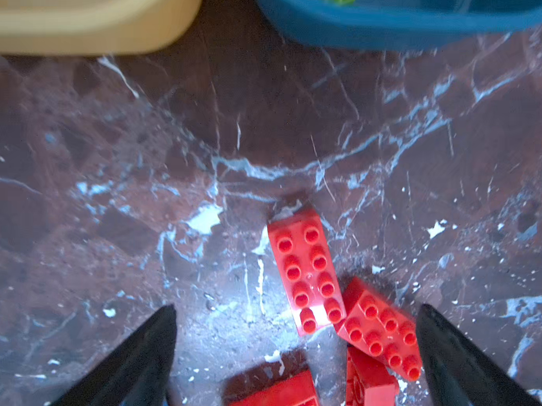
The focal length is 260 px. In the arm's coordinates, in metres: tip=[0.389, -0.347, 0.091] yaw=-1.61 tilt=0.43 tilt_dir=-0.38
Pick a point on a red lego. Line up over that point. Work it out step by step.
Red lego: pixel (297, 236)
Where the gripper would land: (276, 258)
Offset right in the picture ≈ 0.013 m
Offset up in the picture ≈ 0.012 m
Picture right, in the arm's axes = (cos(yaw), sin(yaw)) = (cos(-1.61), sin(-1.61)) = (-0.039, -0.999)
Picture up, in the arm's axes = (-sin(yaw), cos(yaw)) = (0.999, -0.039)
Move = offset right * picture right + offset up * picture up = 0.013 * (-0.039, -0.999) + 0.012 * (0.999, -0.039) = (0.011, -0.013) m
Target = tip + move = (0.389, -0.347) + (0.011, -0.013) = (0.400, -0.360) m
Length of the move = sqrt(0.011^2 + (-0.013)^2) = 0.017 m
Lined up before the move (within 0.02 m)? 0.017 < 0.02, so yes
